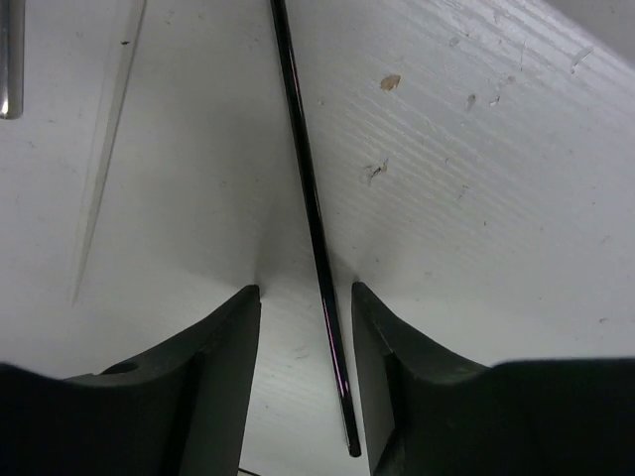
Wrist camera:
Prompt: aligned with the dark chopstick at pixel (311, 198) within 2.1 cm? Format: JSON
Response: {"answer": false}

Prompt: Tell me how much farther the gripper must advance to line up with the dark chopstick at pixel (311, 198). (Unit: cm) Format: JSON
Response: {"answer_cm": 1.4}

